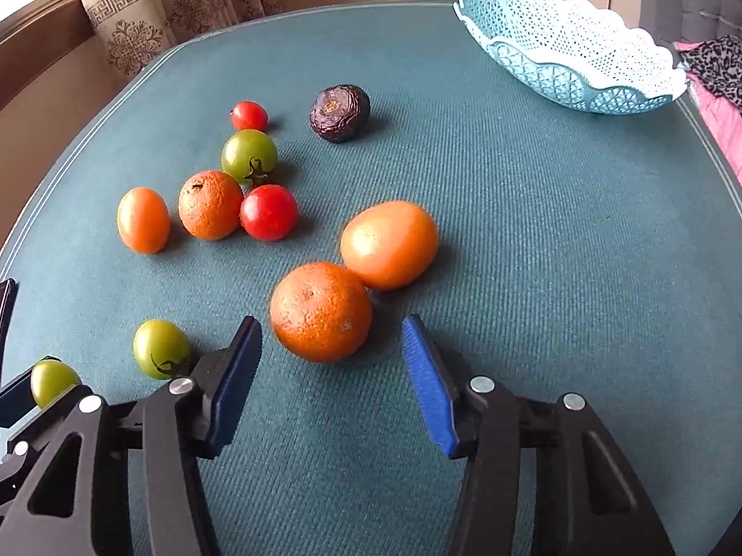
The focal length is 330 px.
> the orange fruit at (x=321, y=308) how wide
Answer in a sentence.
My estimate is 0.037 m.
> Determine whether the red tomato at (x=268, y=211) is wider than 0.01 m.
yes
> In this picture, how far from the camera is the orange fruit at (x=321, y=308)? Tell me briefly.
Roughly 0.111 m from the viewpoint.
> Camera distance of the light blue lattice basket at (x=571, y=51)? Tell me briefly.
About 0.226 m from the camera.
